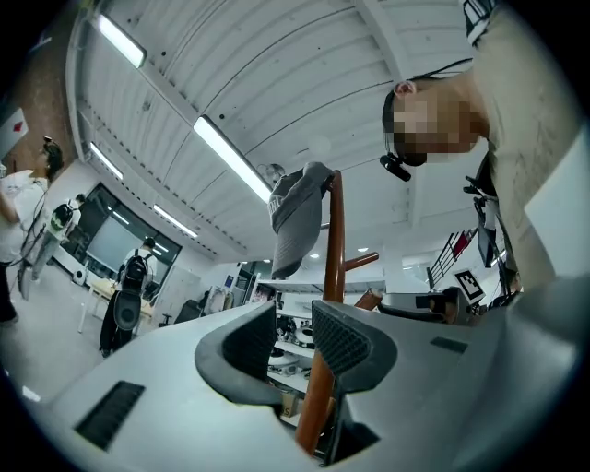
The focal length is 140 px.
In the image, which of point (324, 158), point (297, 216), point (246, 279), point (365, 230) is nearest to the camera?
point (297, 216)

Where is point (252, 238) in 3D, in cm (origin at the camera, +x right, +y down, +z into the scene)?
(-100.1, 6.7, 324.8)

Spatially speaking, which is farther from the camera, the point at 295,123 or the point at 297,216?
the point at 295,123

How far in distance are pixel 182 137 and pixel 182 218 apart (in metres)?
2.30

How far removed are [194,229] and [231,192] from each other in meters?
2.23

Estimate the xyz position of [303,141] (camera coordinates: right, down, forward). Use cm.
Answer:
(10.4, -101.7, 133.9)

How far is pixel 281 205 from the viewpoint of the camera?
220mm

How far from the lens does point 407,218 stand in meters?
1.88

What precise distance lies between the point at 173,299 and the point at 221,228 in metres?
2.62

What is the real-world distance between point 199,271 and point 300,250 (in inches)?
213.83

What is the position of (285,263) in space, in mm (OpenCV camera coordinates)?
(-12, 36, 181)

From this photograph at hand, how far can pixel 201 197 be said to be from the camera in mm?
2359

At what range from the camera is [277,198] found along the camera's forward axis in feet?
0.76

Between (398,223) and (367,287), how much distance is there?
49.47 inches

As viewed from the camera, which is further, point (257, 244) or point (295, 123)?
point (257, 244)

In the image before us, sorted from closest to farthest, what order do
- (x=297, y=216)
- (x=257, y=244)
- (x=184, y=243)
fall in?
(x=297, y=216)
(x=257, y=244)
(x=184, y=243)

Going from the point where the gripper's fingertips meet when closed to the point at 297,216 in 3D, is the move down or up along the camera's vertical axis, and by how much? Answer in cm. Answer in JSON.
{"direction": "up", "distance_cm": 8.2}

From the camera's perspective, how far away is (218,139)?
107.1 cm

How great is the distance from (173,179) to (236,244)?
2202 mm

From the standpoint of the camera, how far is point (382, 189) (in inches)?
63.57

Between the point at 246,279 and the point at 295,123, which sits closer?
the point at 295,123

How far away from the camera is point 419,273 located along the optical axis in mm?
3188

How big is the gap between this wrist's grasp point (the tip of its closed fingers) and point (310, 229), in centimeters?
10.0

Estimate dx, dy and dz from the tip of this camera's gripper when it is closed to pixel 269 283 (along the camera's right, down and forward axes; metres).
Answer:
(-0.418, 0.753, 2.143)

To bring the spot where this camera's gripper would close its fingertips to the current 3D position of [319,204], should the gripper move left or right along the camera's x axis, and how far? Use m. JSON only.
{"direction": "right", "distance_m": 0.031}

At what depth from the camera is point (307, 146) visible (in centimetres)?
137.7

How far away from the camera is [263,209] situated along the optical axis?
2368mm
